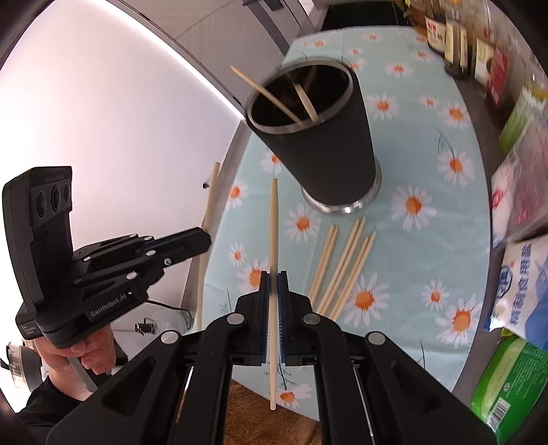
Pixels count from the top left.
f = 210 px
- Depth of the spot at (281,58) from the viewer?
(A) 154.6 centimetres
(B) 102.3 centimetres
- B
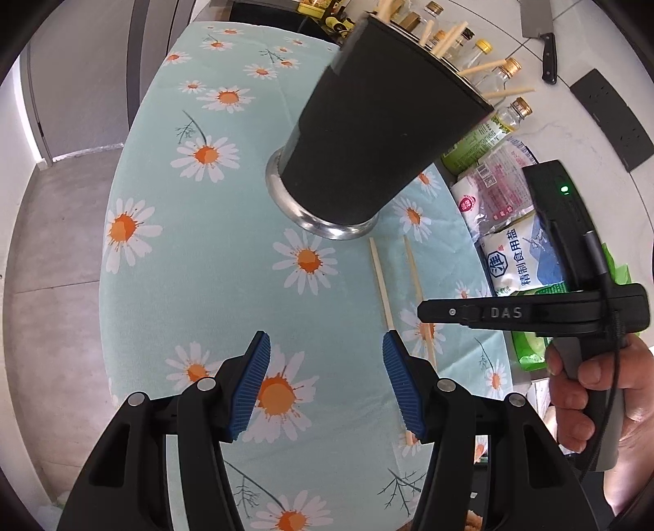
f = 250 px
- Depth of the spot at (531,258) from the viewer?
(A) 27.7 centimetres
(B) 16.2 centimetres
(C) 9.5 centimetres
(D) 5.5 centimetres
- A
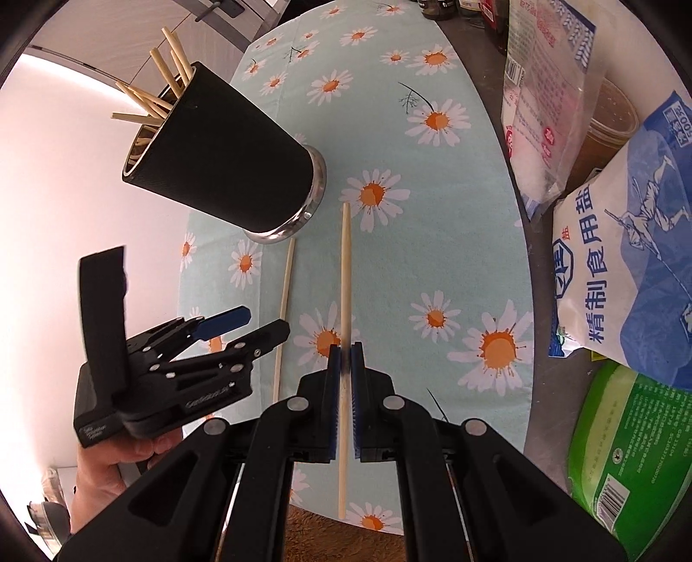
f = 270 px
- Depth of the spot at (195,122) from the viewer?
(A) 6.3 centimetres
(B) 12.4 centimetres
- B
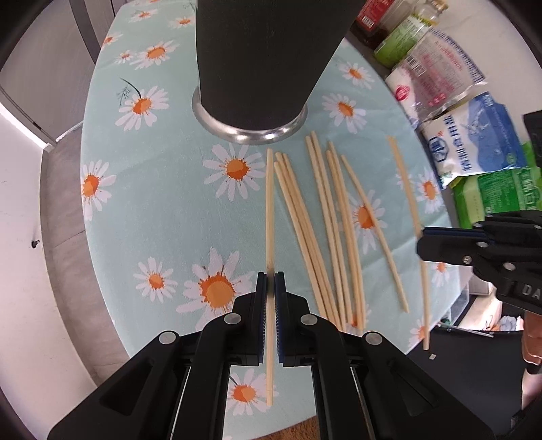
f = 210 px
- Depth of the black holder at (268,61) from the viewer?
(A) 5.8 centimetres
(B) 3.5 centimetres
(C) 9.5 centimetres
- C
